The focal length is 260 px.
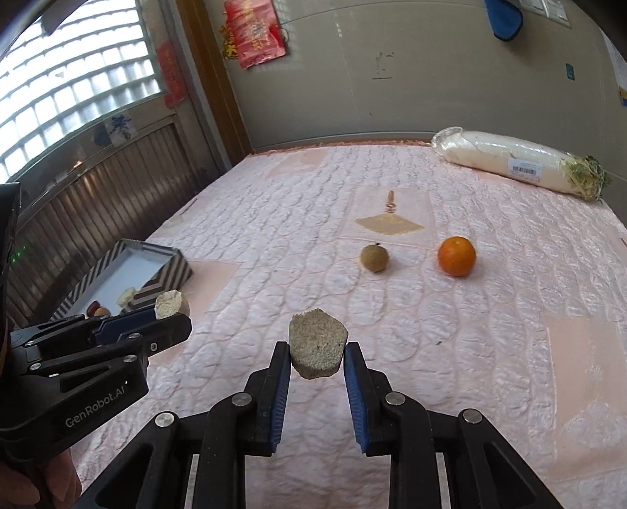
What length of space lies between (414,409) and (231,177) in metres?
0.584

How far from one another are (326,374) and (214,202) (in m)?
0.428

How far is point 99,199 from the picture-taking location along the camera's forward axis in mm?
416

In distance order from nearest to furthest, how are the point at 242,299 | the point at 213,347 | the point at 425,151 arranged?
the point at 213,347 → the point at 242,299 → the point at 425,151

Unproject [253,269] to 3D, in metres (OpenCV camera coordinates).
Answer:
(-0.062, 0.015, 0.261)

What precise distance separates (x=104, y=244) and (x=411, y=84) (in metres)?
0.839

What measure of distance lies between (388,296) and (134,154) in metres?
0.646

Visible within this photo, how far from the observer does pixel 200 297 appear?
9.56 inches

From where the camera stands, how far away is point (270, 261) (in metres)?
0.263

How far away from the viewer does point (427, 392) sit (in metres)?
0.128

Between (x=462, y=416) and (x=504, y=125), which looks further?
(x=504, y=125)

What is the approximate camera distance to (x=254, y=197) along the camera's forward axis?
41.2cm

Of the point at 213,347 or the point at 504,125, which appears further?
the point at 504,125

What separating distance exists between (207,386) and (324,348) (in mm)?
111

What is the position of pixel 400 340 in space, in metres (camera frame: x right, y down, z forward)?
(0.060, 0.058, 0.161)

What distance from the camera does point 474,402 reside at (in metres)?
0.112

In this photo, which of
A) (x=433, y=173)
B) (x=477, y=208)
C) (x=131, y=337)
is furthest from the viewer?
(x=433, y=173)

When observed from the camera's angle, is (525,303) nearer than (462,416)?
No

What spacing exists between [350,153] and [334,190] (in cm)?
17.3

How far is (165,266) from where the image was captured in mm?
244

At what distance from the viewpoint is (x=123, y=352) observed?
0.303ft

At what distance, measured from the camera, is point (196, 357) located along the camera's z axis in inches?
7.23

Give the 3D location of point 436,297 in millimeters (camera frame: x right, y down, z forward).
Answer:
(97, 32, 183)
